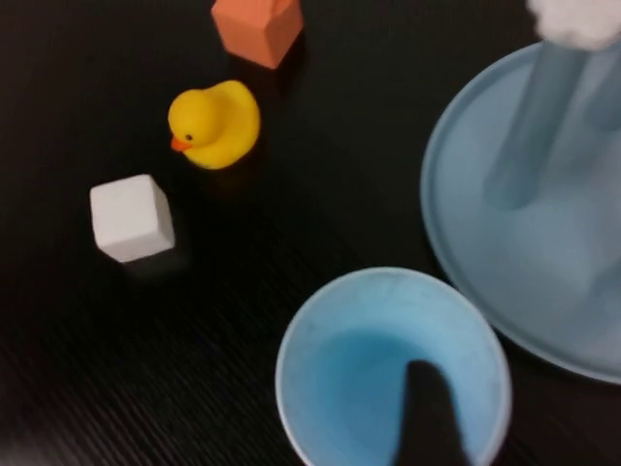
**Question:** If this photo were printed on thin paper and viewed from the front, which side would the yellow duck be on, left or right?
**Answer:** left

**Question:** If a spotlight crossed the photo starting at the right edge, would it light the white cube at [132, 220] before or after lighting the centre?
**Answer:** after

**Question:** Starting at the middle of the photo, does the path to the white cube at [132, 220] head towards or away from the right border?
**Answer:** away from

